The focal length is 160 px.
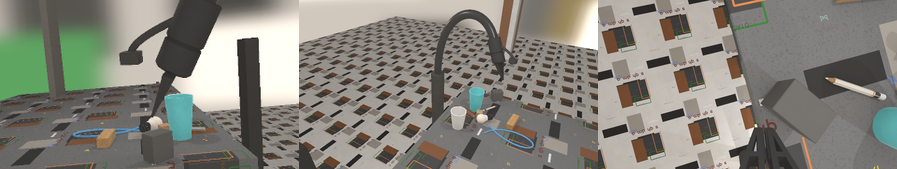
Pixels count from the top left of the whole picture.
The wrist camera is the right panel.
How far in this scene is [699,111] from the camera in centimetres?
108.1

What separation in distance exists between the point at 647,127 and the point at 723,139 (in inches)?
19.69

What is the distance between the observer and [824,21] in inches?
8.81

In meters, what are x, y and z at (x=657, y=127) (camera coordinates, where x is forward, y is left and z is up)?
(1.048, 0.590, -0.283)

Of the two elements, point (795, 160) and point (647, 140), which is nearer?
point (795, 160)

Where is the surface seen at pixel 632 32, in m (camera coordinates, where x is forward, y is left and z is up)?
(1.049, 0.753, 0.339)

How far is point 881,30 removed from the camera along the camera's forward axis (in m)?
0.23

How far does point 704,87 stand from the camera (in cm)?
108.9

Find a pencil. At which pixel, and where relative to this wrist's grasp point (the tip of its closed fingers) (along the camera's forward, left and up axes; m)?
(857, 88), offset (0.114, -0.139, 0.024)

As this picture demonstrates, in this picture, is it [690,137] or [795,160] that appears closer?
[795,160]

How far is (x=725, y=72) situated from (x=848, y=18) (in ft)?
3.04

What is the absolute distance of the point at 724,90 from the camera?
1103 mm

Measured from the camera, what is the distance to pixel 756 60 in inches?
8.33

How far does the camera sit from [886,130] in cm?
20.5

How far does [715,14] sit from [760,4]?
1003 millimetres

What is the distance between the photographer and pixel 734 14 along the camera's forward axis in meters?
0.21

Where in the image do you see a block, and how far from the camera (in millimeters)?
[799, 109], 154 millimeters

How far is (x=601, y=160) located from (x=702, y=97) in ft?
2.39

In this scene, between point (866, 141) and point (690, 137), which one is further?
point (690, 137)
